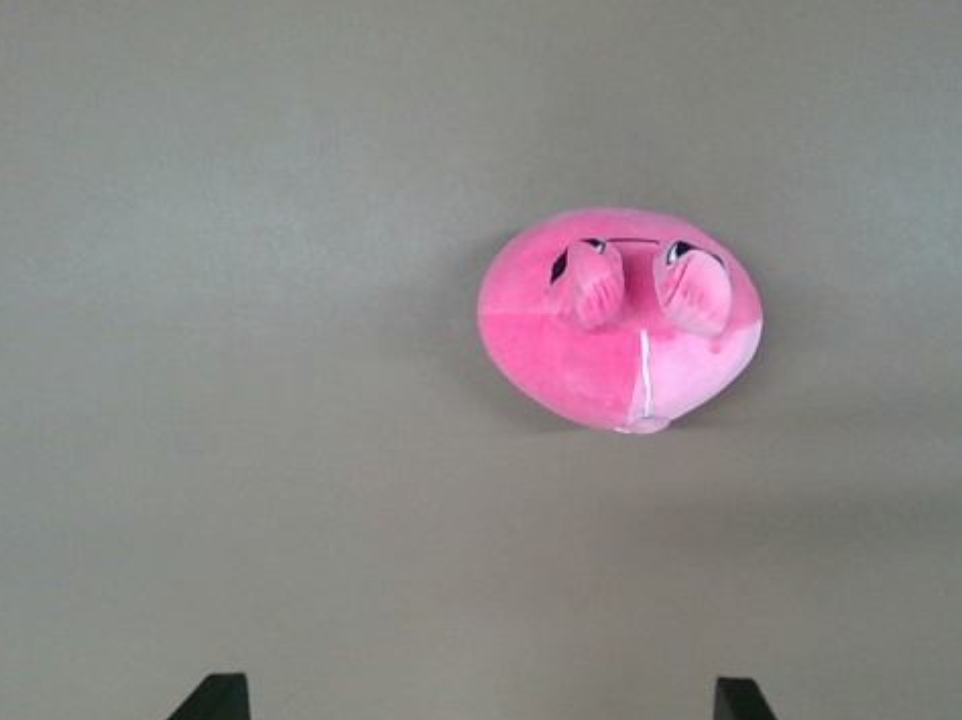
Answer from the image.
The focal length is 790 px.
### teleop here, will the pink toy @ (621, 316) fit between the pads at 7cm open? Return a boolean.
False

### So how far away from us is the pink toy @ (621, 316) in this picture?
Approximately 0.468m

